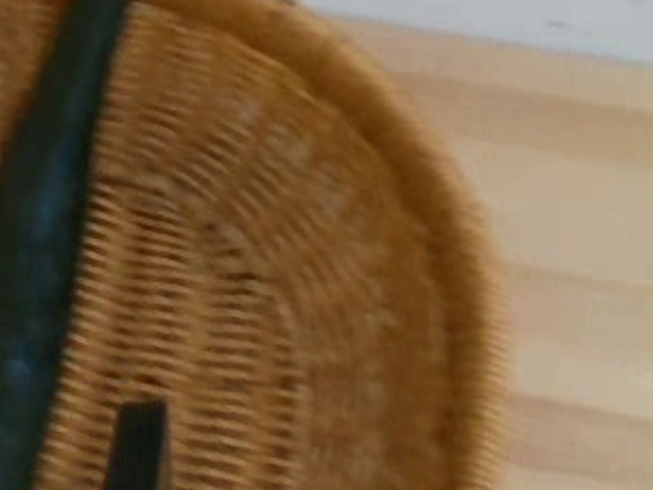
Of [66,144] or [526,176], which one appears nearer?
[66,144]

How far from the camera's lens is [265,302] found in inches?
17.12

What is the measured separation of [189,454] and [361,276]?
80 mm

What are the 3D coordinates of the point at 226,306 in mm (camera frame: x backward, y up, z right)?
(-434, -21, -33)

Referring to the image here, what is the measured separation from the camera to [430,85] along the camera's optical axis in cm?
49.2

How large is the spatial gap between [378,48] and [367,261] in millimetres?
107

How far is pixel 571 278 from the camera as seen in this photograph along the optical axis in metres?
0.465

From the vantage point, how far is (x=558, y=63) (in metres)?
0.503

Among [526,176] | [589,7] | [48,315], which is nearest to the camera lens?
[48,315]

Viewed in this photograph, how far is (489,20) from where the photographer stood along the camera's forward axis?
0.513 m

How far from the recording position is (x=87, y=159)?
1.257 ft

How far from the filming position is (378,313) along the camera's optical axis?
424 mm

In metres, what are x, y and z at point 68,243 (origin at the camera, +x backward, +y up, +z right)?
(-0.375, 0.000, -0.075)

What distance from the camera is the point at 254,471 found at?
0.412 m

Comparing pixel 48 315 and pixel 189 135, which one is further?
pixel 189 135

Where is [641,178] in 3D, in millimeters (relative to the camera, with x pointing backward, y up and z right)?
(-486, 24, 113)

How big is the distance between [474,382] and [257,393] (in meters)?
0.085

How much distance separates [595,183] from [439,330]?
0.122m

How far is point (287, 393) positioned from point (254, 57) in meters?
0.109

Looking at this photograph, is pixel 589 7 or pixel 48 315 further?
pixel 589 7

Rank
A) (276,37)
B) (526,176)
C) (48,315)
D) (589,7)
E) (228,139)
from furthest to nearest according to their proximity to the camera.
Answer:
(589,7), (526,176), (228,139), (276,37), (48,315)

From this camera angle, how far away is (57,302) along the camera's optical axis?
373 millimetres

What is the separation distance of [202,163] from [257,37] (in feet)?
0.177
